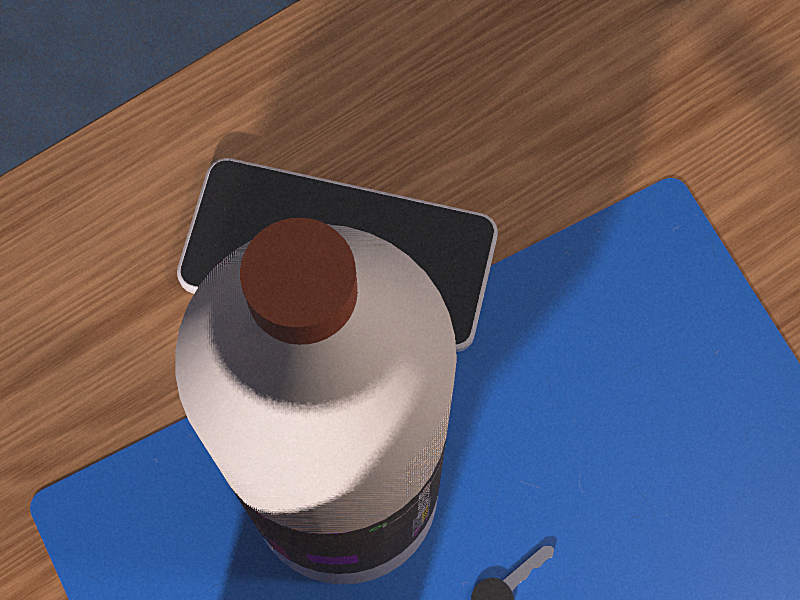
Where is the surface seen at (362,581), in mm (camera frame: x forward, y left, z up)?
(634, 17, -130)

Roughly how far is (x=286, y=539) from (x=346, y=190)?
0.220 metres

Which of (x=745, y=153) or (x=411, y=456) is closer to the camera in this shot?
(x=411, y=456)

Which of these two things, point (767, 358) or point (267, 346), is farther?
point (767, 358)

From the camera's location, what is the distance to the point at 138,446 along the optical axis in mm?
657

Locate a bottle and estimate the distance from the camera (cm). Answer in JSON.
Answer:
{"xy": [323, 394], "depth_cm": 38.6}

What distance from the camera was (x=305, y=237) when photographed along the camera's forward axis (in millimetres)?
358

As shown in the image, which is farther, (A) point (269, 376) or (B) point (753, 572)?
(B) point (753, 572)

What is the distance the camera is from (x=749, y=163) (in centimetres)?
70.4

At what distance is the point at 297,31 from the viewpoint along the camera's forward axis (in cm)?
72.8

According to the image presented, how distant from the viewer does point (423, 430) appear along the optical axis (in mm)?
418

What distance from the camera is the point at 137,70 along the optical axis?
5.426ft

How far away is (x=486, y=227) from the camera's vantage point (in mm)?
683

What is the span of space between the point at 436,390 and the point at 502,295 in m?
0.267

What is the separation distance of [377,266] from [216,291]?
1.94 inches

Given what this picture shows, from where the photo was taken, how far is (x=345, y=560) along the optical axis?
0.559m

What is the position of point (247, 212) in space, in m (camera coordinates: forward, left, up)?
(0.686, 0.076, 0.044)

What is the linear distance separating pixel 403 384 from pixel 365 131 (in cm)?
32.8
